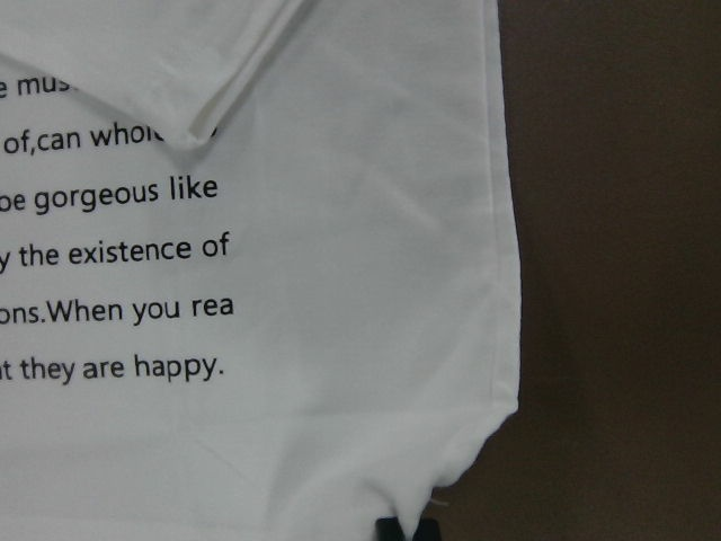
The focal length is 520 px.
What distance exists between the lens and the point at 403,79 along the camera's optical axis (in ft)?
0.616

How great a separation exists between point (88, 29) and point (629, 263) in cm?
21.8

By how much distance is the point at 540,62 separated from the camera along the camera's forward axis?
0.184 metres

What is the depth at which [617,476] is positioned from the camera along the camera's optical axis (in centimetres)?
18.6

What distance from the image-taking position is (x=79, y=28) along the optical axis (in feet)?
0.653

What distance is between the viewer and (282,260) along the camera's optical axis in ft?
0.638

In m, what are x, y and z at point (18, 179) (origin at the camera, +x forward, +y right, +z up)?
(0.205, -0.135, 0.035)

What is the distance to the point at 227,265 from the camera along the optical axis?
0.646 feet

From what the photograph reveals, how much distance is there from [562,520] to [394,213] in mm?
127

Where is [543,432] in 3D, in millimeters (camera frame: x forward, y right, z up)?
(188, 66, -59)

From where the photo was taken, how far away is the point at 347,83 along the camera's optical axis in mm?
190

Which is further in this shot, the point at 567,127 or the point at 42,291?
the point at 42,291

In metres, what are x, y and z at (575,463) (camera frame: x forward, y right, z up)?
(0.187, 0.077, -0.070)

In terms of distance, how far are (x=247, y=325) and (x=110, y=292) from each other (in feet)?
0.183

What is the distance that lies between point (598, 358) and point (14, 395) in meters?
0.226

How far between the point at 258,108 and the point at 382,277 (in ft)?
0.255

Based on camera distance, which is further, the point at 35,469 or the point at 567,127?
the point at 35,469

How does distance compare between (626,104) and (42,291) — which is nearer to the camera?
(626,104)

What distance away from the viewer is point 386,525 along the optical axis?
17.2 centimetres

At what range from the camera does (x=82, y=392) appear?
20.5 centimetres

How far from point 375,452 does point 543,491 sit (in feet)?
0.206
